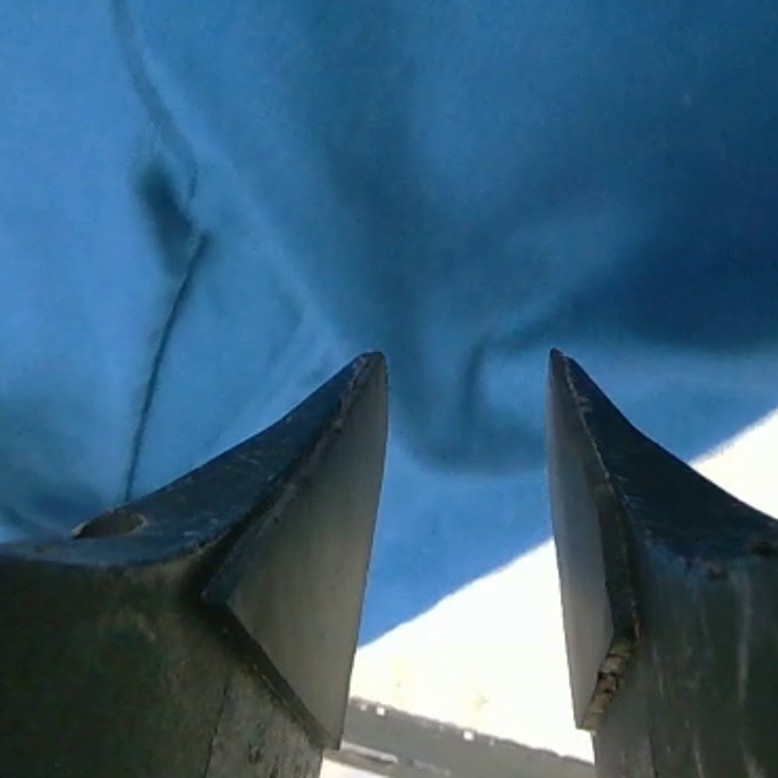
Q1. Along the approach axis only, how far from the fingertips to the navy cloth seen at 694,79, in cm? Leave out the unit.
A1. 3.2

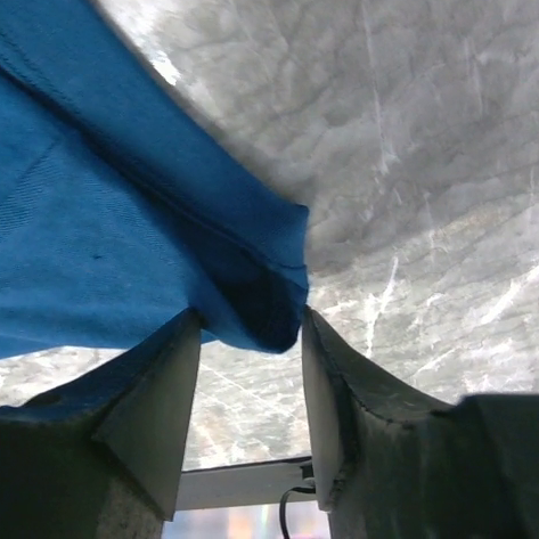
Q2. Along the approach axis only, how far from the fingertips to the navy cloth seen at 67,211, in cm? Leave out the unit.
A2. 0.8

